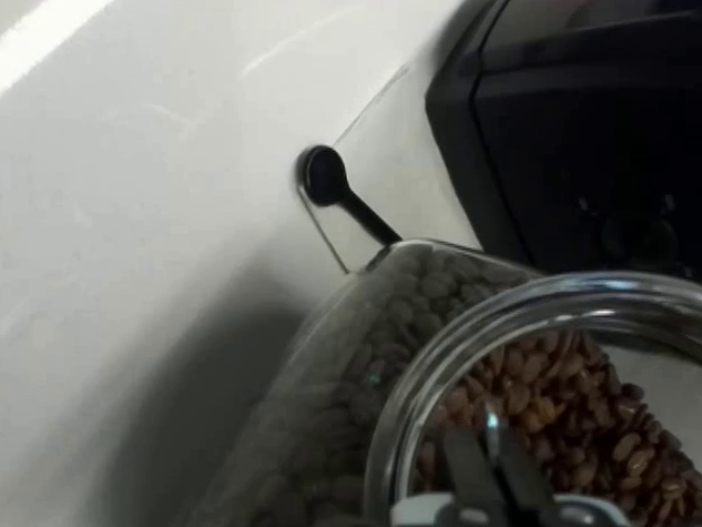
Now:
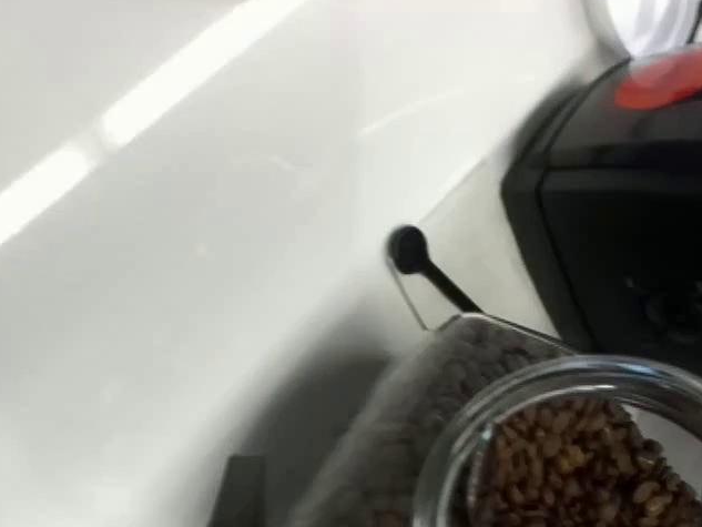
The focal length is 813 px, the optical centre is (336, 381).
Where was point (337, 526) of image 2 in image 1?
[259, 525]
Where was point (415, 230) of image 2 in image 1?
[330, 151]
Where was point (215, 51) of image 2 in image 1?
out of view
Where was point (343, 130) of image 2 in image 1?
[230, 20]
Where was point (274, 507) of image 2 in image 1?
[178, 504]
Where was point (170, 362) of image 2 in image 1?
[19, 325]
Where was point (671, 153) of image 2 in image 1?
[630, 38]
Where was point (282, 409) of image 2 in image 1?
[178, 380]
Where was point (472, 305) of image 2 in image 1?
[401, 243]
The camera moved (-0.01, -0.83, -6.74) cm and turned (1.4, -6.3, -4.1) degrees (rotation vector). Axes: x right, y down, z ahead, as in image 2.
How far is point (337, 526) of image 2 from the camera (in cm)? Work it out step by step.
Match in image 1: (259, 525)
Lens distortion: small
Without the rotation = (259, 525) rotated by (-1.4, 6.3, 4.1) degrees = (338, 542)
Parallax in y = 542 - 526 = 16 px
Pixels from centre = 542 - 381 = 161 px
Depth = (focal length × move down - pixels from centre × move ahead) / parallax = (813 × (-0.83) - 161 × (-6.74)) / 16 = (-674.79 - (-1085.14)) / 16 = 410.35 / 16 = 25.6 cm
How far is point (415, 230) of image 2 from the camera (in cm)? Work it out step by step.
Match in image 1: (330, 151)
Lens distortion: small
Without the rotation = (330, 151) rotated by (-1.4, 6.3, 4.1) degrees = (435, 174)
Parallax in y = 174 - 230 = -56 px
Pixels from centre = 174 - 381 = -207 px
Depth = (focal length × move down - pixels from centre × move ahead) / parallax = (813 × (-0.83) - (-207) × (-6.74)) / (-56) = (-674.79 - 1395.18) / (-56) = -2069.97 / (-56) = 37.0 cm
